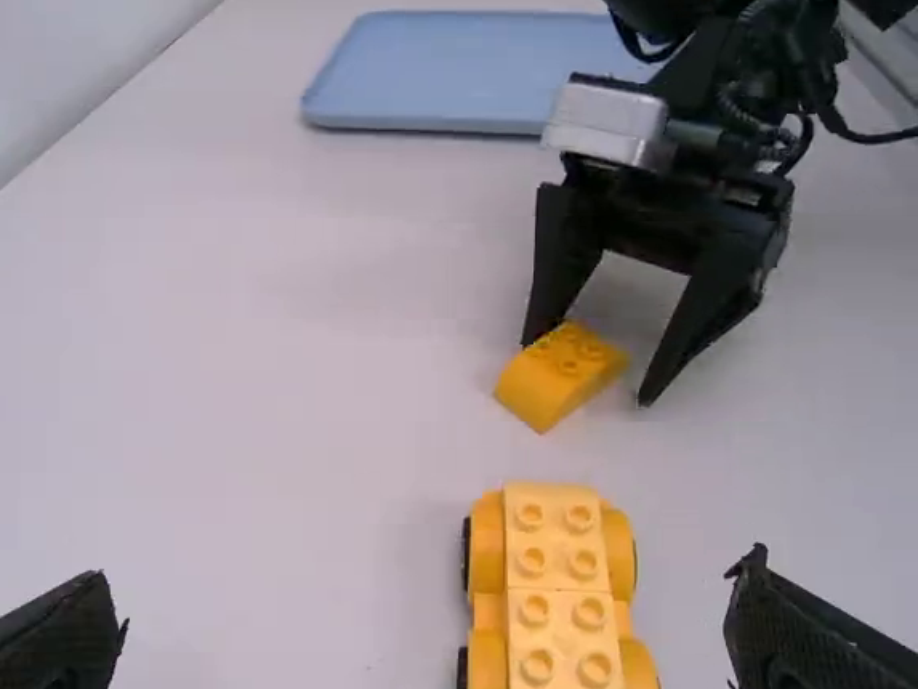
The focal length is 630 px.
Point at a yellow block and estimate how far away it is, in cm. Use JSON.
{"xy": [559, 370], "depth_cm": 28.0}
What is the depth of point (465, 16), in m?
0.680
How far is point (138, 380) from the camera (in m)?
0.312
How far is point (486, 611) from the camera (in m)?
0.205
